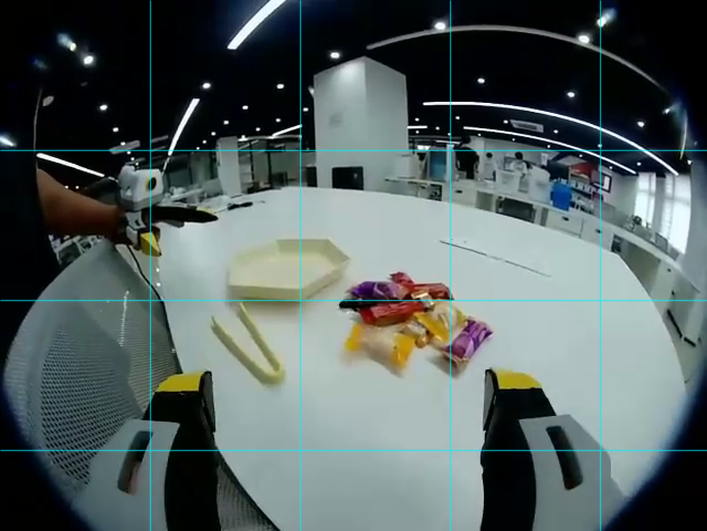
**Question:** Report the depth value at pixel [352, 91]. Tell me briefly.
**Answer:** Measured from the camera, pixel [352, 91] is 2.48m away.

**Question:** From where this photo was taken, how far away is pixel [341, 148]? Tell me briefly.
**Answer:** The range from the camera to pixel [341, 148] is 2.96m.

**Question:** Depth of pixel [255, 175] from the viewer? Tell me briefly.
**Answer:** Pixel [255, 175] has a depth from the camera of 5.47m.

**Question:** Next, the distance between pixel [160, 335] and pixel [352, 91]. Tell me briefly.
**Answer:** Measured point to point, pixel [160, 335] and pixel [352, 91] are 3.39m apart.

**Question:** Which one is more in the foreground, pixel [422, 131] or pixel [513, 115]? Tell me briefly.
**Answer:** Between pixel [422, 131] and pixel [513, 115], the one more in the foreground is pixel [513, 115].

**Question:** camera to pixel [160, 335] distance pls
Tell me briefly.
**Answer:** Seen from the camera, pixel [160, 335] lies at a depth of 0.25m.

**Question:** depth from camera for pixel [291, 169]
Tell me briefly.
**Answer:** The distance from the camera to pixel [291, 169] is 5.53m.

